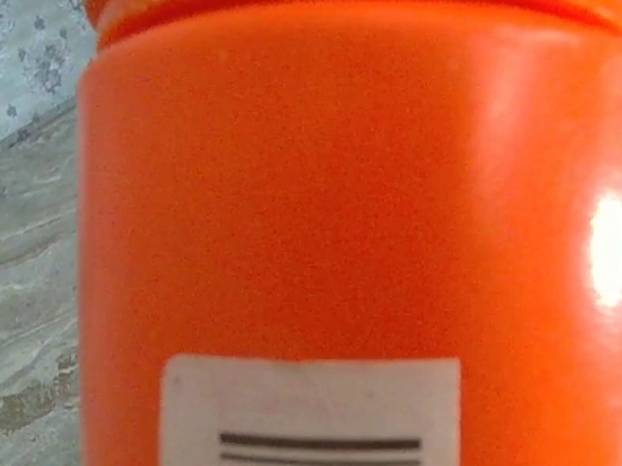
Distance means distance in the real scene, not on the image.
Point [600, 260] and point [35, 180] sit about 23 inches from each other.
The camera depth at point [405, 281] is 2 inches.
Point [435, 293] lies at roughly 2 inches from the camera.
